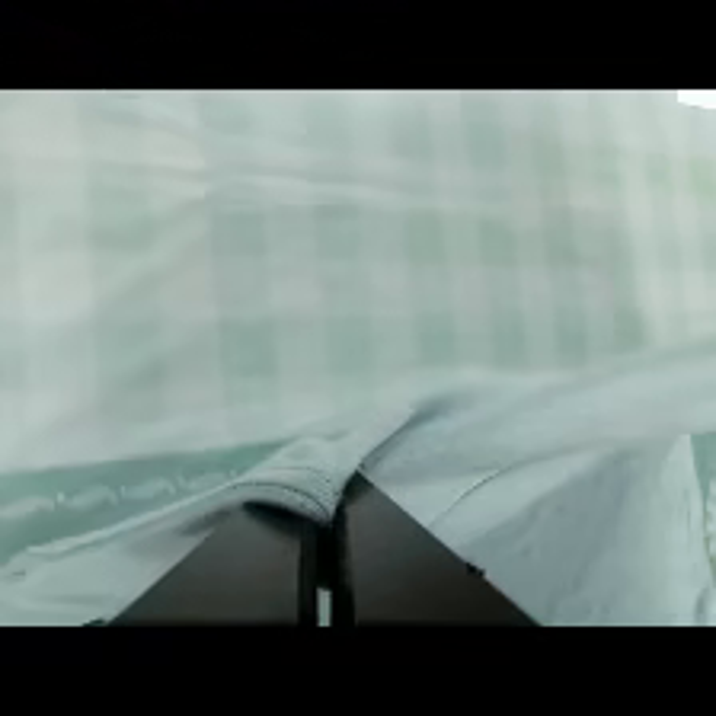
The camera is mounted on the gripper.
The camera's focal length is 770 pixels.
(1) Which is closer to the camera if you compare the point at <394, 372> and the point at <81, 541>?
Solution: The point at <81, 541> is the nearer one.
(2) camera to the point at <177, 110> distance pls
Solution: About 48.8 cm.
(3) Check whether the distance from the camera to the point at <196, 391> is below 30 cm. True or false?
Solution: False.
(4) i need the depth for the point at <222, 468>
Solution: Roughly 46.7 cm.
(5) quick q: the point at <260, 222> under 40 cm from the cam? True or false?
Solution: False.
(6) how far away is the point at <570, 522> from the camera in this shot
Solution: 61.7 cm, roughly.
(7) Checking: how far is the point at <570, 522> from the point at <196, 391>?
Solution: About 33.1 cm, straight-line.
